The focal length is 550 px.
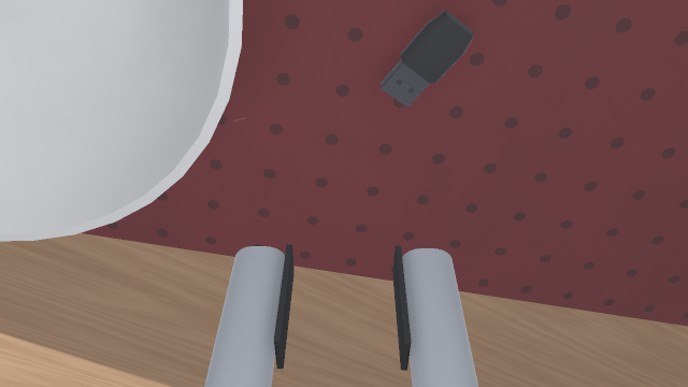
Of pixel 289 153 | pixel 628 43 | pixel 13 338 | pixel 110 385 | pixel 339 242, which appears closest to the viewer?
pixel 628 43

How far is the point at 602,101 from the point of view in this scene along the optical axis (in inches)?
7.60

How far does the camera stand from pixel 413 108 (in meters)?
0.196

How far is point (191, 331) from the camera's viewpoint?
0.281 meters

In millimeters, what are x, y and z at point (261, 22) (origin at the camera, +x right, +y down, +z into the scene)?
(-27, -55, 177)

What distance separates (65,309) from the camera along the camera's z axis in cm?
27.1

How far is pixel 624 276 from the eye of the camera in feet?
0.817

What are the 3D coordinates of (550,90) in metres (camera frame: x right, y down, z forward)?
(0.072, -0.036, 0.191)

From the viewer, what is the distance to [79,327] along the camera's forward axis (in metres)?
0.280

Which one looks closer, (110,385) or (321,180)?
(321,180)

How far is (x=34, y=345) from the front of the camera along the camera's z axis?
0.954ft

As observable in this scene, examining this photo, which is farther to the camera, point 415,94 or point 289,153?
point 289,153

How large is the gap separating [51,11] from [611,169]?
0.205m

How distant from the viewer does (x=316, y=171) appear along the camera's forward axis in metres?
0.214

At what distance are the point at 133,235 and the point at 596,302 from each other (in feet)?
0.706

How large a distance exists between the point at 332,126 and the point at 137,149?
2.73 inches
